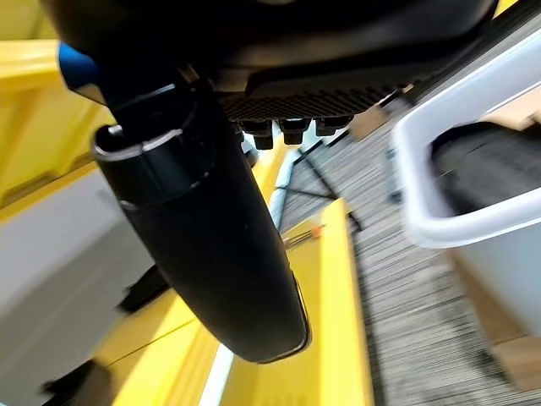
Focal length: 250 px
Question: Tell me the depth offset from the spot at pixel column 234, row 179 to the spot at pixel column 397, row 128. Give it in centimetres. Roughly is fine.
Answer: 52 centimetres.

Question: How far into the scene is the spot at pixel column 483, row 95, counting from the camera (centimetres)? Roughly is fine.
Answer: 50 centimetres.

Question: Is the distance from the camera to the spot at pixel column 393, row 325 smaller than the distance from the camera to the spot at pixel column 362, row 368? (Y/N)
Answer: N.

Question: Give the 3D distance separating the spot at pixel column 483, row 95 and the spot at pixel column 234, row 179. Give it in centimetres. Roughly is fine.
Answer: 66 centimetres.

Question: Give me the range from the camera to the spot at pixel column 528, row 381. Give it in centimetres. Roughly is fine.
Answer: 38 centimetres.

Question: How far away does the spot at pixel column 237, row 306 sit from the point where this was shot (centimetres)? Roughly is fine.
Answer: 6 centimetres.

Question: What's the straight distance from the spot at pixel column 393, row 325 over to the spot at pixel column 397, row 128 (centimetres)? Roughly is fine.
Answer: 58 centimetres.

Question: Estimate the distance that separates the spot at pixel column 528, row 381 and the spot at pixel column 237, row 306. Give it in centimetres. Roughly is fine.
Answer: 57 centimetres.

